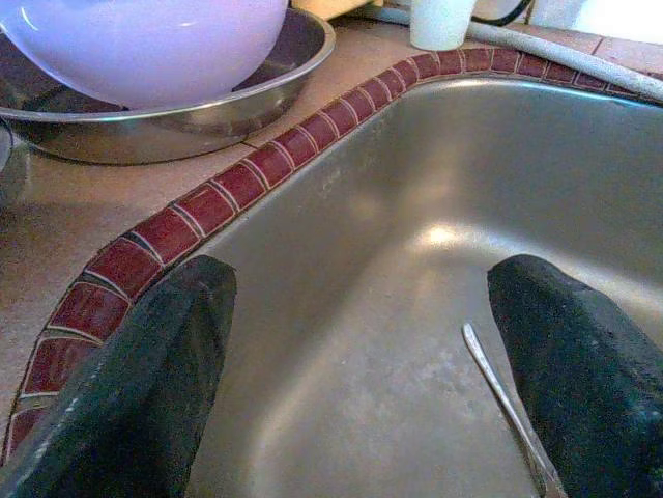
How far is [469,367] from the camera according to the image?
28.7cm

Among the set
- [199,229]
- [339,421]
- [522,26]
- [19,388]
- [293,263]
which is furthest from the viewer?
[522,26]

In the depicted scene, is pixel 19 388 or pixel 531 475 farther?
pixel 531 475

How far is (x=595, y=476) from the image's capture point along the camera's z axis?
0.064 m

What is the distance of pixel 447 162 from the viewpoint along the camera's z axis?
12.04 inches

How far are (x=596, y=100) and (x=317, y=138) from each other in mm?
181

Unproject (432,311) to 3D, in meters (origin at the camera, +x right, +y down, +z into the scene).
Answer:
(0.077, 0.052, 0.318)

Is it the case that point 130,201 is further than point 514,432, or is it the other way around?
point 514,432

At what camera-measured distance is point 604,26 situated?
0.311 metres

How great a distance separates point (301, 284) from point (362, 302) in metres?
0.081

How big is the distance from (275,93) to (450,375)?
213 mm

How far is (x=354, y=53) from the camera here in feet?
0.940

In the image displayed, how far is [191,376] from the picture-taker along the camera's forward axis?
72 mm

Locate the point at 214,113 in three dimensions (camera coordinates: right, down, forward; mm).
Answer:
(-45, -51, 163)

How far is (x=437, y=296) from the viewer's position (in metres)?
0.327

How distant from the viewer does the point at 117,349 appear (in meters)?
0.064

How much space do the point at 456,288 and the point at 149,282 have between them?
0.247 metres

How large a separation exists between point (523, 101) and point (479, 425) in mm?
211

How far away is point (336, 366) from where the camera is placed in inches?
10.63

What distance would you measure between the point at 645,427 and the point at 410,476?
212 millimetres

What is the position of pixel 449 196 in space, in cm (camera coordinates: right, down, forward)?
(9.1, -3.7, 32.5)

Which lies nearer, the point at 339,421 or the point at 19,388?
the point at 19,388

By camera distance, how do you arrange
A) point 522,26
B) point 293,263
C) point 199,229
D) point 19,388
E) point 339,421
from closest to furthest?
point 19,388 < point 199,229 < point 293,263 < point 339,421 < point 522,26
